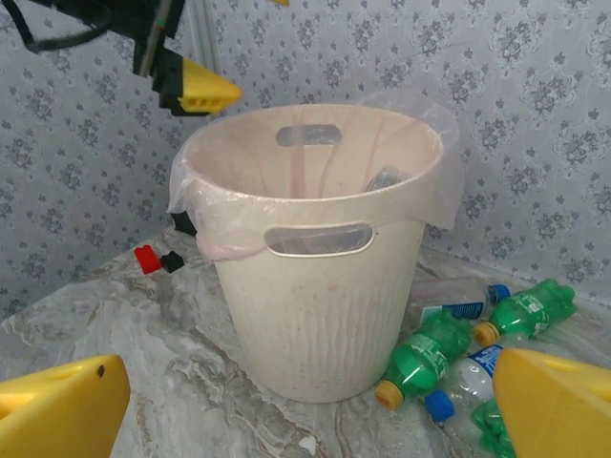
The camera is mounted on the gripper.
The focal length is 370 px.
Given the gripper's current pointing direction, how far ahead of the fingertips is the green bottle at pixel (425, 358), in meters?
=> 0.263 meters forward.
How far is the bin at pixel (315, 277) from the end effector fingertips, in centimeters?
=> Around 23.3 centimeters to the bin at pixel (315, 277).
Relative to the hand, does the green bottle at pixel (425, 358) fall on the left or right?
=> Right, I think.
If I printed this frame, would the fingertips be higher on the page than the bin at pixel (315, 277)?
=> No.
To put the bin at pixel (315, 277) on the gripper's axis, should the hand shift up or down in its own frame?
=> Go down.
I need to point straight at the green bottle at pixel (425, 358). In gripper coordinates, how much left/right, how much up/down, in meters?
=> It's 0.140 meters right and 0.254 meters down.
